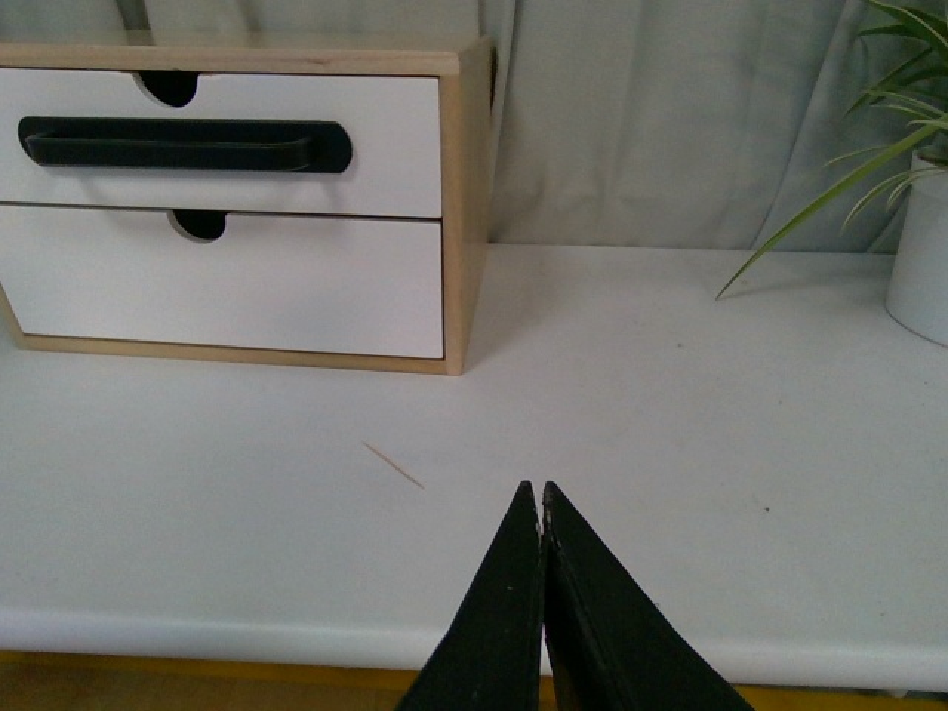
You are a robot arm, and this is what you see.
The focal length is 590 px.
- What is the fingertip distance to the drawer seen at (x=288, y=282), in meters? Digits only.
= 0.336
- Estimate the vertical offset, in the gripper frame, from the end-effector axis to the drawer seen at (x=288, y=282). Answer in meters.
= 0.083 down
